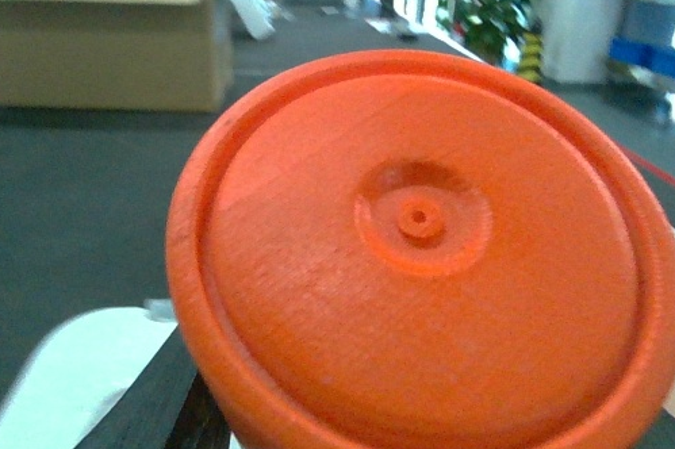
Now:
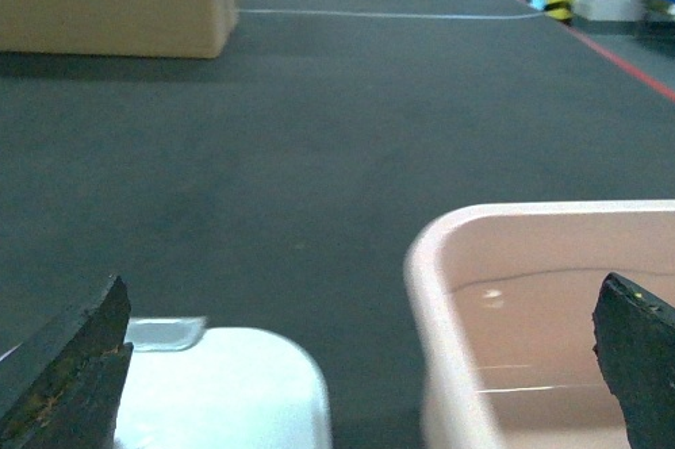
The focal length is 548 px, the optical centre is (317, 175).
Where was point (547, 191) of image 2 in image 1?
hidden
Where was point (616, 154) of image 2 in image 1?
hidden
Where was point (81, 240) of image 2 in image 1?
[109, 251]
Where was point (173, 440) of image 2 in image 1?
hidden
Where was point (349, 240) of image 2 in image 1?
hidden
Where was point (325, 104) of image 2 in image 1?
hidden
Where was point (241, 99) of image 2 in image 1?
hidden
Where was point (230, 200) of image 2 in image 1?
hidden
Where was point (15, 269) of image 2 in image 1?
[57, 272]
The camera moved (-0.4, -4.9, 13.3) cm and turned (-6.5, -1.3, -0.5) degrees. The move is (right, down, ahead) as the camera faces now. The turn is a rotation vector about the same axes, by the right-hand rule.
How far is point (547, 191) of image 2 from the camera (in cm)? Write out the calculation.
Same point in image 1: hidden, so can't triangulate
Depth by eye ~ 64.5 cm
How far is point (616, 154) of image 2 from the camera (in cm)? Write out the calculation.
Same point in image 1: hidden, so can't triangulate
Depth by eye ~ 73.2 cm
